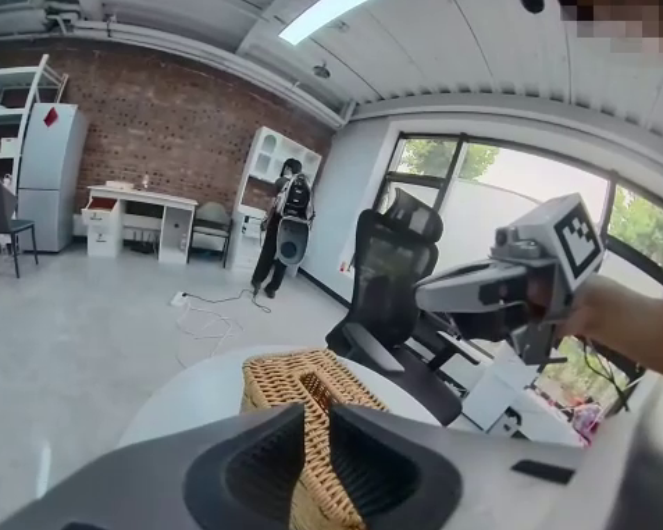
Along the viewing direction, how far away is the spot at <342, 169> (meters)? ~3.189 m
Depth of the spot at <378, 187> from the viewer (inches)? ~116.2 in
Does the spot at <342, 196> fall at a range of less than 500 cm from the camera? yes
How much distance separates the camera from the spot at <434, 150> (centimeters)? ~251.4 cm
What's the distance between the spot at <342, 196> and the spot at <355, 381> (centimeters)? ~311.4 cm
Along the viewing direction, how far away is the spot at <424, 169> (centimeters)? ~259.2 cm
